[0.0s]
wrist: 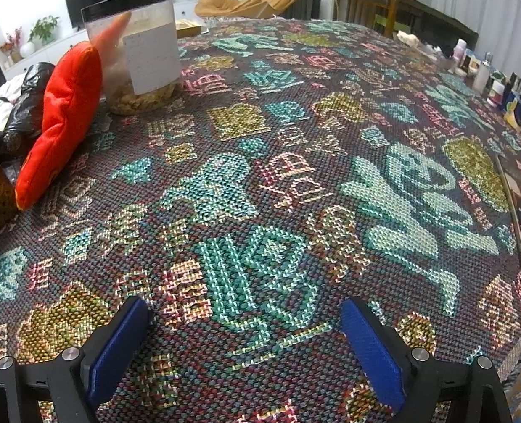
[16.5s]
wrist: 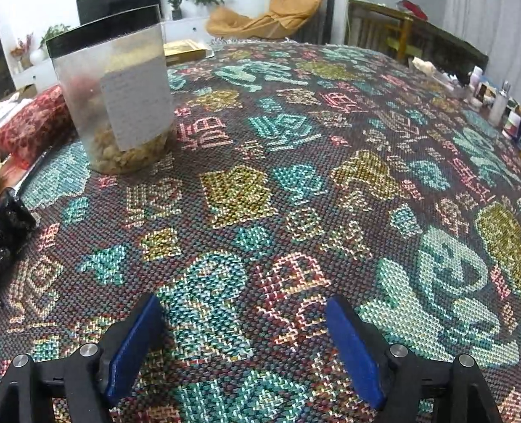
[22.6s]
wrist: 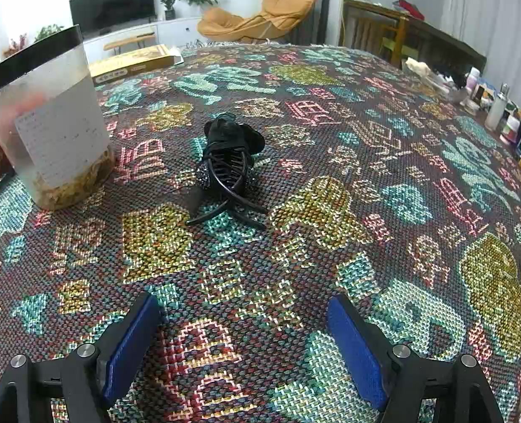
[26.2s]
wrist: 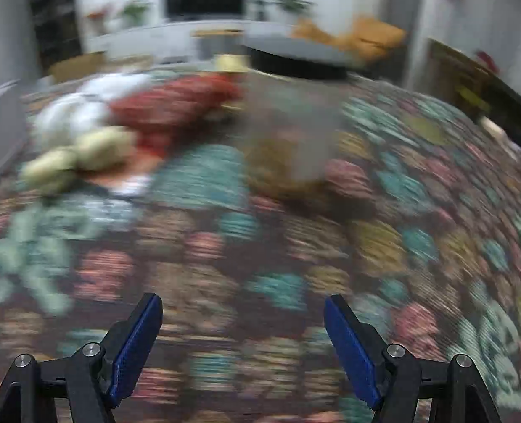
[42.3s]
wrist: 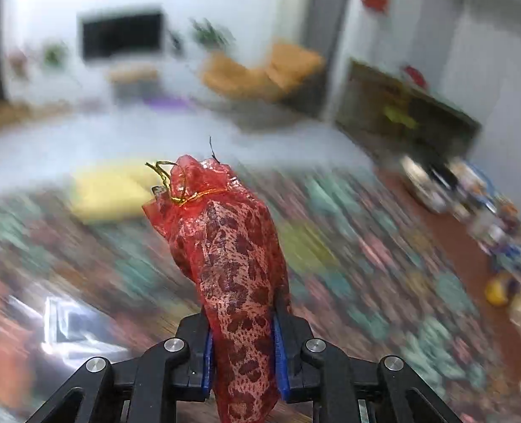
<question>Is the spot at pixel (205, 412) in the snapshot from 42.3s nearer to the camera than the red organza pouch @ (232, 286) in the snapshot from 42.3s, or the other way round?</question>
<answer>the red organza pouch @ (232, 286) in the snapshot from 42.3s</answer>
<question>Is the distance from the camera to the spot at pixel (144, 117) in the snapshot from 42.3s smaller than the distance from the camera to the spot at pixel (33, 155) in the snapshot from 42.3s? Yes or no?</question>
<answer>no</answer>
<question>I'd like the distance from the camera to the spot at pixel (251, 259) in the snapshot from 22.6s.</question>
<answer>138 mm</answer>
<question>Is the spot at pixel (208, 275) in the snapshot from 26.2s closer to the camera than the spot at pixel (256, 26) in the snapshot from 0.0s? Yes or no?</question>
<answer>yes</answer>
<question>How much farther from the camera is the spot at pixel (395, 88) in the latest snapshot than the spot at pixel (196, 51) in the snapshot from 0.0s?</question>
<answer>1403 mm</answer>
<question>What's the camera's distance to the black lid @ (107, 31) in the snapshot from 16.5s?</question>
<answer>109 mm</answer>
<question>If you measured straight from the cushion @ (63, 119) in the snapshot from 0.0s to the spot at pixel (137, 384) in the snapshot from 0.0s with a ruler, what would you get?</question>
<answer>186 mm</answer>
